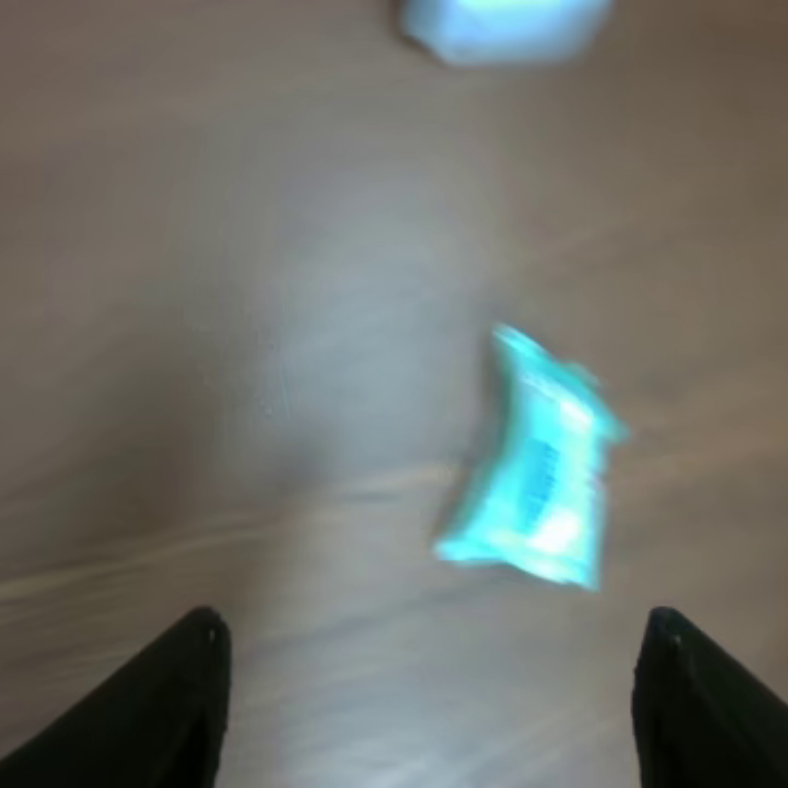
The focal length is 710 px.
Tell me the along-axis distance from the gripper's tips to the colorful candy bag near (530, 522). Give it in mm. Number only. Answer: 245
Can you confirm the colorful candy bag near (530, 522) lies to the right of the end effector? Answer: yes
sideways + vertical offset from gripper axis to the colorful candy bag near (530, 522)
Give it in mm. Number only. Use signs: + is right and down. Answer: (58, 158)
